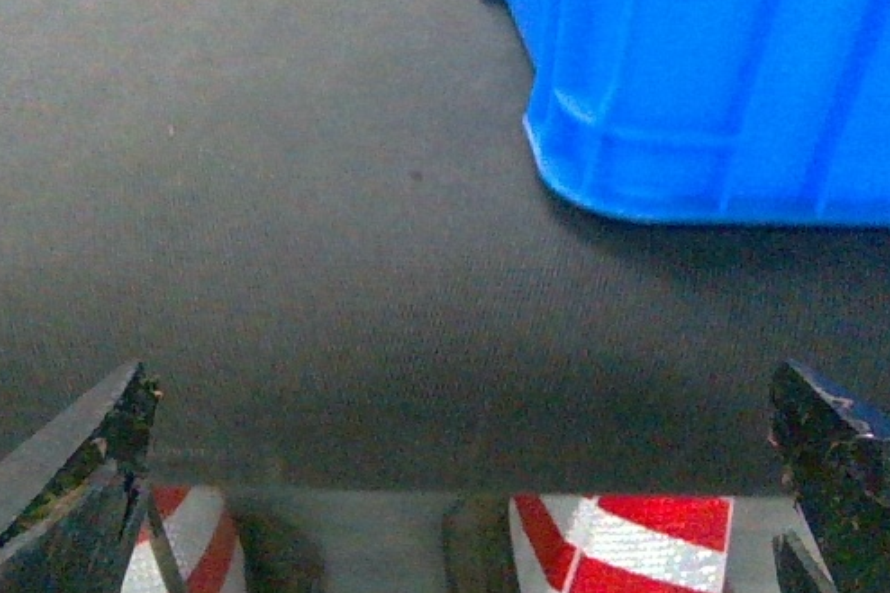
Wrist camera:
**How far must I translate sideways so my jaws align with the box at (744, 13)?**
8.3 centimetres to the right.

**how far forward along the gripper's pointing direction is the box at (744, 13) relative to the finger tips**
12.0 centimetres.

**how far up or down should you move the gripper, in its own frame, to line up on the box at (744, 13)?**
2.1 centimetres up.

